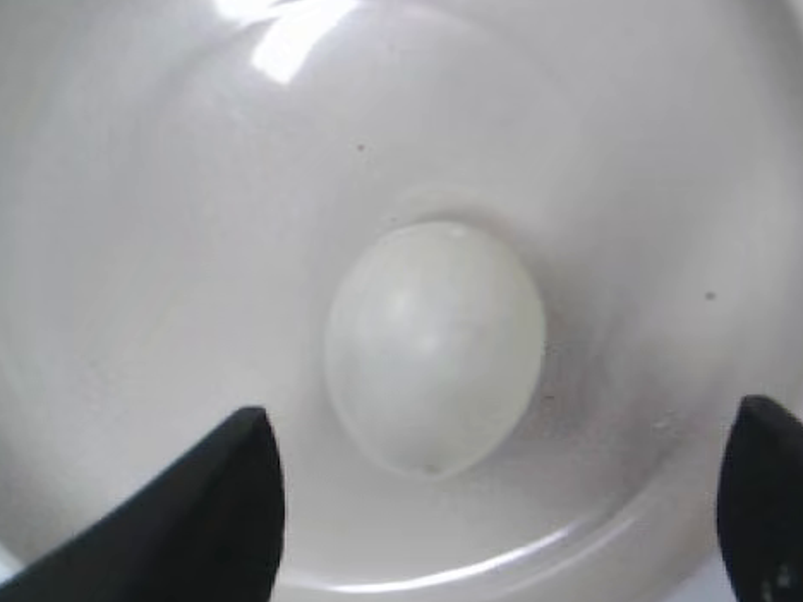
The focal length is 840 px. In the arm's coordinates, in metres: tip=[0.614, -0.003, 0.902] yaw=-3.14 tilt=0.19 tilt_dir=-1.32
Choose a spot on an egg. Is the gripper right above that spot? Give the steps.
Egg: at (436, 347)
Where the gripper would land: (518, 302)
Gap right in the picture: about -0.022 m
Gap up in the picture: about -0.013 m
Picture right, in the arm's axes = (cos(yaw), sin(yaw)) = (cos(-3.14), sin(-3.14)) = (-1.000, -0.002)
Picture up, in the arm's axes = (-sin(yaw), cos(yaw)) = (0.002, -1.000)
Move = gap right * picture right + gap up * picture up = -0.022 * (-1.000, -0.002) + (-0.013) * (0.002, -1.000) = (0.022, 0.013) m
Target = tip + move = (0.614, -0.003) + (0.022, 0.013) = (0.636, 0.010) m
Length of the move = sqrt(0.022^2 + 0.013^2) = 0.026 m
Lined up (within 0.02 m)? 0.026 >= 0.02, so no
